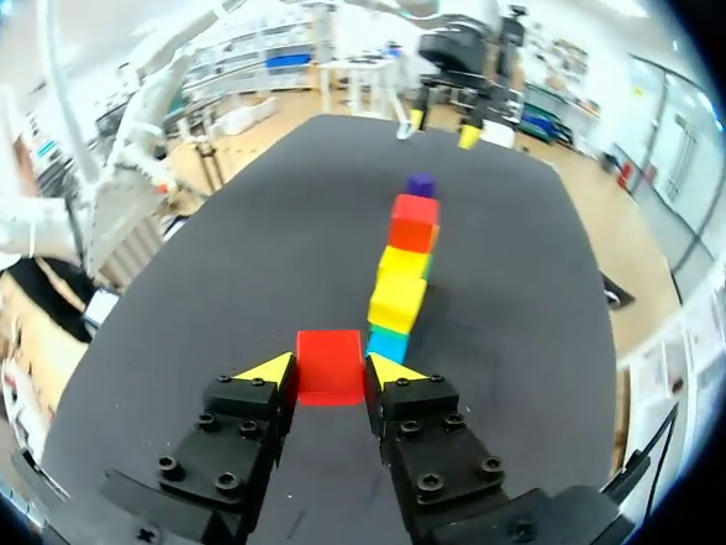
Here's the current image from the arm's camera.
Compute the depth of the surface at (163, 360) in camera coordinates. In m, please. 0.209 metres, roughly.
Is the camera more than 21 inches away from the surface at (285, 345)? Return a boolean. False
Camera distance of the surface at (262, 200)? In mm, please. Estimated at 375 millimetres.
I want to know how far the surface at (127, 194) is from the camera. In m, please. The depth is 0.392 metres.
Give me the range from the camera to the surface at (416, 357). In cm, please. It's 23.2 centimetres away.
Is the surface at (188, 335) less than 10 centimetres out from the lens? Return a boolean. False
